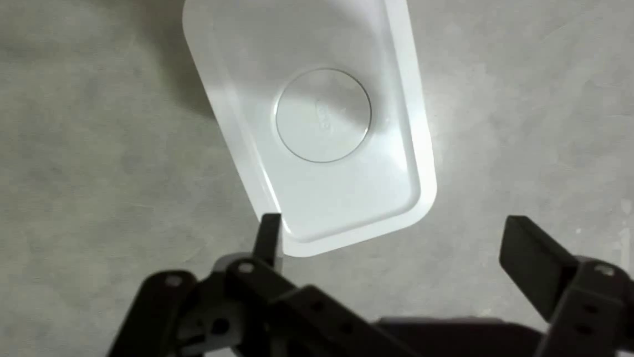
[INFO] pixel (x=195, y=348) distance to camera: 4.3 inches
[INFO] pixel (x=383, y=329) distance to camera: 3.6 inches
[INFO] pixel (x=467, y=341) distance to camera: 3.5 inches
[INFO] pixel (x=137, y=26) distance to camera: 13.1 inches
